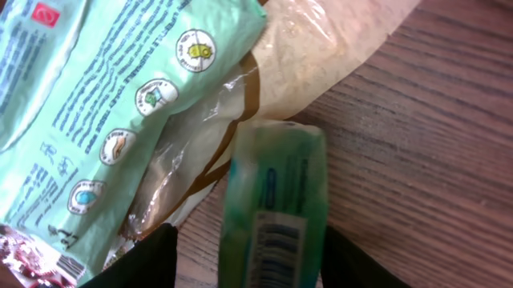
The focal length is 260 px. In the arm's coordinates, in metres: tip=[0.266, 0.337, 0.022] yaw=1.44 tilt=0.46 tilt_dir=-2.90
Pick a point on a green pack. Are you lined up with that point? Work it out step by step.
Green pack: pixel (276, 203)
Spot straight below the gripper: (253, 237)
Offset right in the picture ≈ 0.009 m
Offset up in the picture ≈ 0.015 m
Picture right, in the arm's axes = (cos(yaw), sin(yaw)) = (cos(1.44), sin(1.44)) = (0.130, 0.991)
Picture up, in the arm's axes = (-sin(yaw), cos(yaw)) = (-0.991, 0.130)
Move = offset right × picture right + offset up × picture up = 0.009 × (0.130, 0.991) + 0.015 × (-0.991, 0.130) = (-0.014, 0.011) m
Target = tip + move = (0.266, 0.337) + (-0.014, 0.011) = (0.252, 0.348) m
Length of the move = √((-0.014)² + 0.011²) = 0.018 m
Lined up (within 0.02 m)? 0.018 < 0.02, so yes
